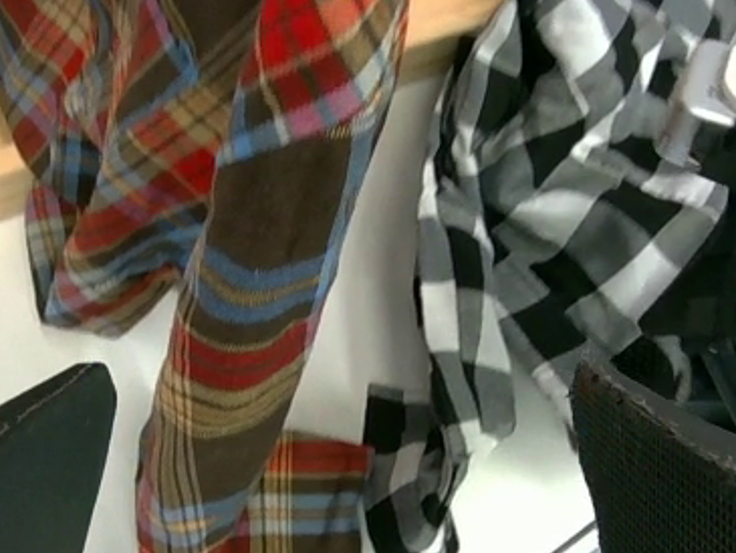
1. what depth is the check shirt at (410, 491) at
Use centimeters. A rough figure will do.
40 cm
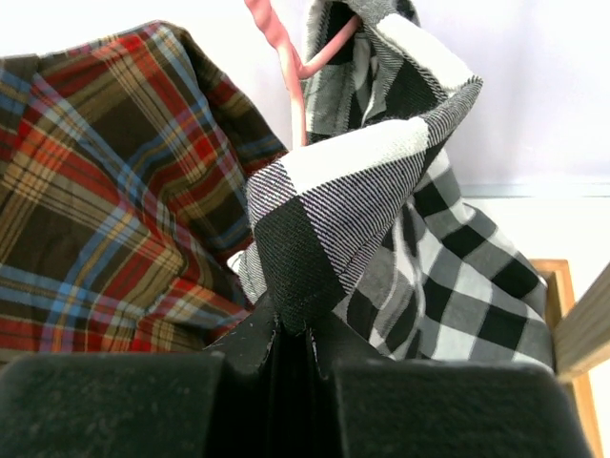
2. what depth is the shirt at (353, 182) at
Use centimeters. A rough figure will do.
9 cm
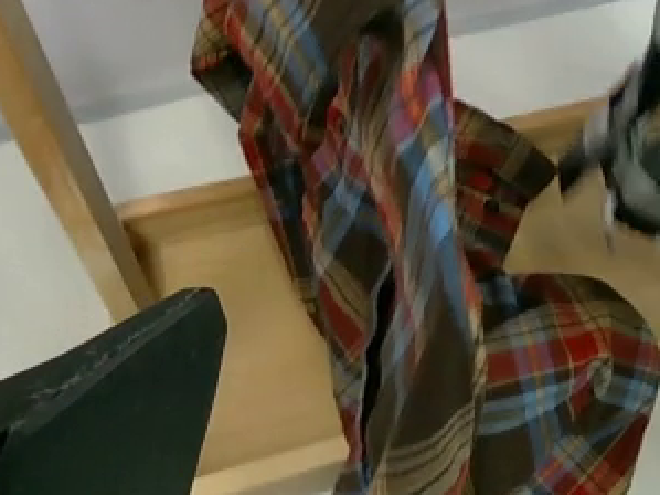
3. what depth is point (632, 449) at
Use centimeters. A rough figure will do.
58 cm
